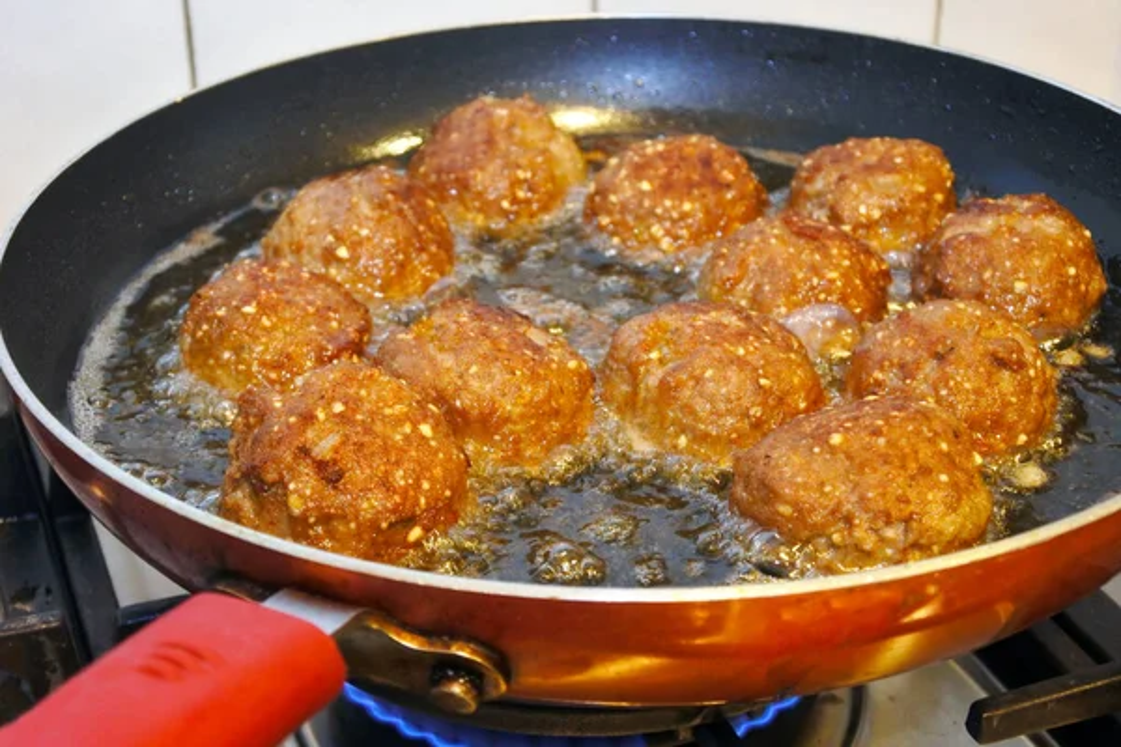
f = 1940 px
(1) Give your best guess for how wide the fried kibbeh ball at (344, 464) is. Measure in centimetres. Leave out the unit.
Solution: 5.0
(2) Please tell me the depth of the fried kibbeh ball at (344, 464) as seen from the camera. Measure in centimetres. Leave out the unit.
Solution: 40.3
